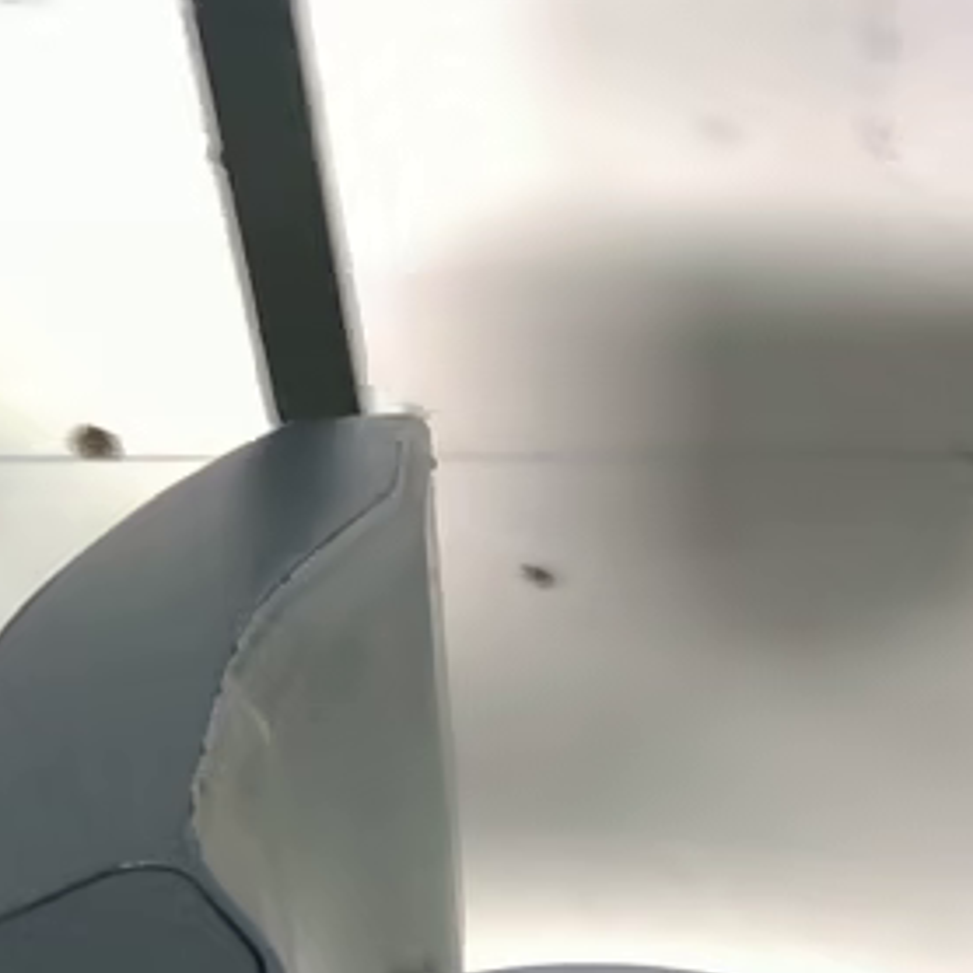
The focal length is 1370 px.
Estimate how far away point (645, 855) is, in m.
0.329
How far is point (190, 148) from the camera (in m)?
0.244
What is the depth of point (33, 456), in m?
0.290
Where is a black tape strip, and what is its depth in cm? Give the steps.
Position in the image: (253, 64)
Edge pixels: (199, 72), (302, 52)
Size in the image = √((302 − 199)² + (72 − 52)²) = 105 px
Physical size ≈ 1.8 cm
Depth = focal length × physical size ÷ size in the image = 1370 × 1.8 ÷ 105 = 23.5 cm
